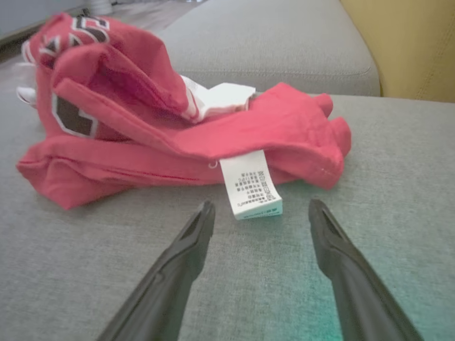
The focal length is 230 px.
Prompt: What's the overall length of the white label?
A. 35 mm B. 63 mm
Response: A

Prompt: The white label — how wide is it in reality? Roughly is fine.
Response: 25 mm

